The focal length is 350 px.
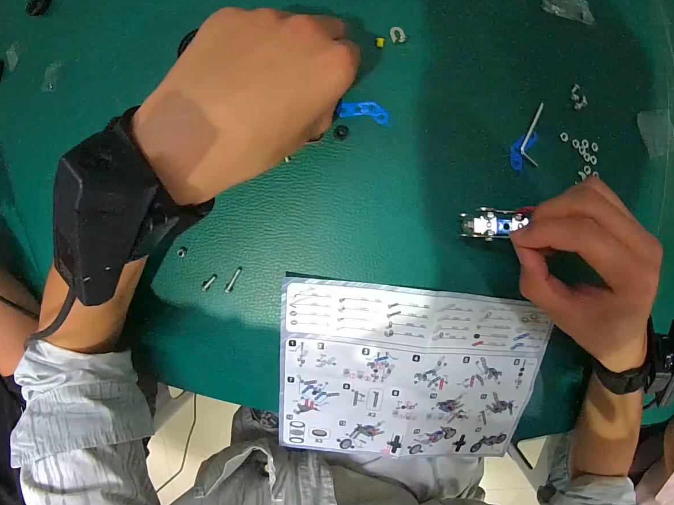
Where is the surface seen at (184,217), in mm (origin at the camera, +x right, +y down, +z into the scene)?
(-70, -17, 153)

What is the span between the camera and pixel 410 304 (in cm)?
26.1

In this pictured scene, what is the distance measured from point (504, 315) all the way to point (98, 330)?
308 mm

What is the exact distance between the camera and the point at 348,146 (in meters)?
0.24

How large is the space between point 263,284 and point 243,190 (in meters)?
0.07

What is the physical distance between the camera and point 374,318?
267mm

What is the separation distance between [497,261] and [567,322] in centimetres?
8.3

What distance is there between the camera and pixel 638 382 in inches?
6.86

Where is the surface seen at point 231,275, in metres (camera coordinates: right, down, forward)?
(-0.083, 0.017, 0.268)

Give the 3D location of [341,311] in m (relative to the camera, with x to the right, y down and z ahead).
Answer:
(0.004, 0.045, 0.267)

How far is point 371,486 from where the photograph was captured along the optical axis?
0.33 meters

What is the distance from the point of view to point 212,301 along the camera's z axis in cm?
27.5

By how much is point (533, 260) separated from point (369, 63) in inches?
6.90

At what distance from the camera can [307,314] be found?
26.9 cm

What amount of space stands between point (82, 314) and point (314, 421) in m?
0.22

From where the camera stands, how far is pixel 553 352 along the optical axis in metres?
0.27

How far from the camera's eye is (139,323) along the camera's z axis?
0.29 m
